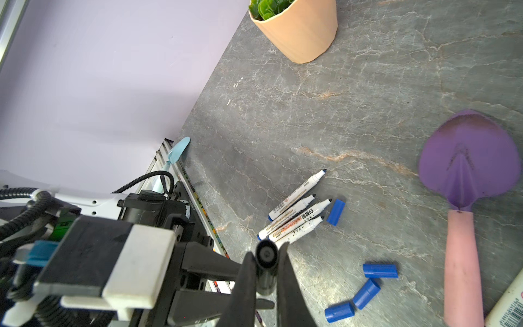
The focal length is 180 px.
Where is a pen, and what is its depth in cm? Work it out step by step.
Pixel: (311, 182)
Edge pixels: (269, 219), (326, 169)
Span in pixels = √((326 − 269)² + (219 − 169)²) = 76 px
Actual span ≈ 12.4 cm
Distance = focal length × actual span ÷ span in pixels = 180 × 12.4 ÷ 76 = 29.4 cm
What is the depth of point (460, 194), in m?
0.180
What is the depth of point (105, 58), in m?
0.476
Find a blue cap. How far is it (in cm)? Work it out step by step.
Pixel: (371, 287)
Edge pixels: (355, 305), (376, 282)
Span in pixels = √((376 − 355)² + (305 − 282)²) = 31 px
Actual span ≈ 3.7 cm
Distance = focal length × actual span ÷ span in pixels = 180 × 3.7 ÷ 31 = 21.5 cm
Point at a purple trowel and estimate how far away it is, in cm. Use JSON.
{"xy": [469, 160], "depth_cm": 18.2}
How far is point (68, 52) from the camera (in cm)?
43.8
